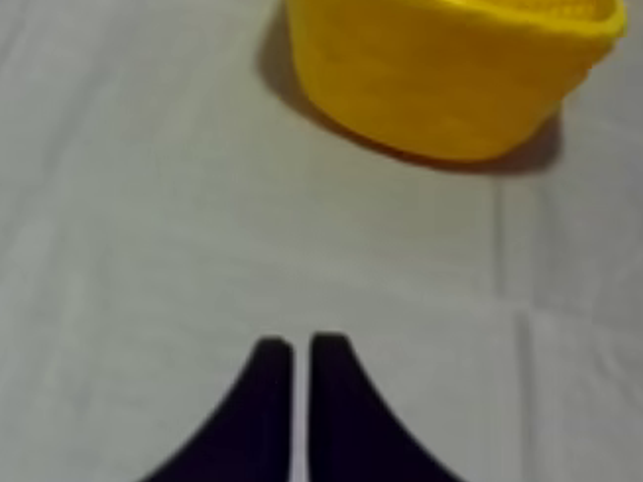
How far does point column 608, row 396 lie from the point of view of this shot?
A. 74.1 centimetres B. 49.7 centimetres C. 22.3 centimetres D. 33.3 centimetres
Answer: D.
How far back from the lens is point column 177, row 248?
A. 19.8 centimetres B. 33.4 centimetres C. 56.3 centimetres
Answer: B.
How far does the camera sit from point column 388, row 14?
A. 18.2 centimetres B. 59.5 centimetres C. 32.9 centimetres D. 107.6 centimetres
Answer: C.
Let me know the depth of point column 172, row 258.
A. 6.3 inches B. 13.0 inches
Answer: B.
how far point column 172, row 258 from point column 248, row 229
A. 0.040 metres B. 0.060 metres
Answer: A.
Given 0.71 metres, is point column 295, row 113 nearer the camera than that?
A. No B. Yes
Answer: B.
